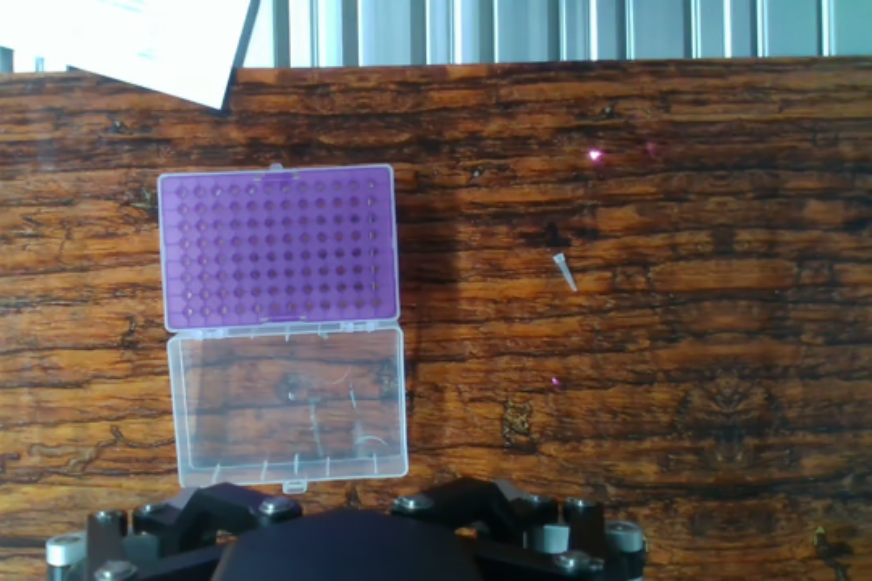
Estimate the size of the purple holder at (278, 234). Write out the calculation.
True size ≈ 12.2 cm
Edge pixels: (161, 253), (397, 241)
Size in pixels = √((397 - 161)² + (253 - 241)²) = 236 px
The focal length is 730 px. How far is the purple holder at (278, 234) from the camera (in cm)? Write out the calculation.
Distance from the camera = focal length × true size / size in pixels = 730 × 12.2 / 236 = 37.7 cm
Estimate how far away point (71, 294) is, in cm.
42.2
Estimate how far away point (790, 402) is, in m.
0.430
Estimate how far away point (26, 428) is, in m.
0.421
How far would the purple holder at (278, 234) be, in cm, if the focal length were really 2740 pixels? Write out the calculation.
Distance from the camera = focal length × true size / size in pixels = 2740 × 12.2 / 236 = 141.6 cm
